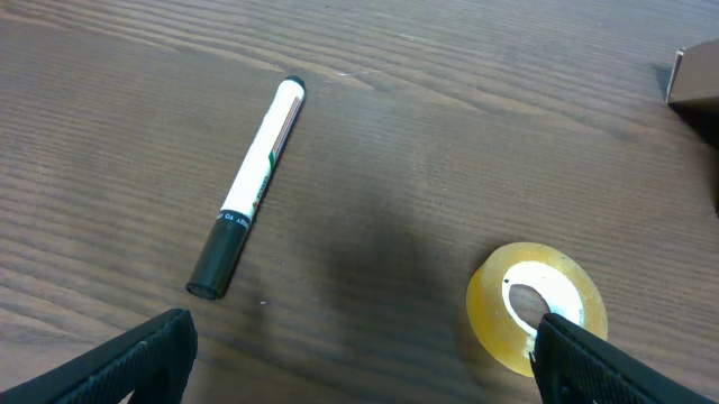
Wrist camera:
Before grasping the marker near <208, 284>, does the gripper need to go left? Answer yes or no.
yes
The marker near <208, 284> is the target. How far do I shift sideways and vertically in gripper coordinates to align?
64 millimetres to the left and 27 millimetres down
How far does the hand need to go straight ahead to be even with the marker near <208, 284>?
52 millimetres
